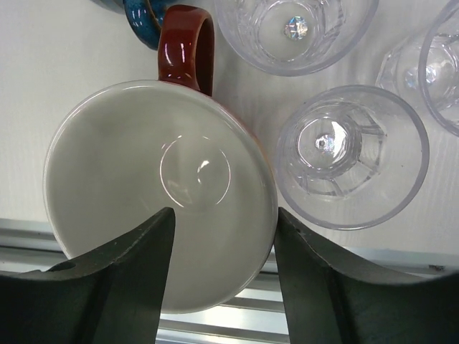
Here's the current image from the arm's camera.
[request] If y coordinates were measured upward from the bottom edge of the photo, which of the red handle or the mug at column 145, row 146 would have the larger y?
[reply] The red handle
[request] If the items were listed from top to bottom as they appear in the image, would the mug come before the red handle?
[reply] No
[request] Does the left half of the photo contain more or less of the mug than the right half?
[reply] More
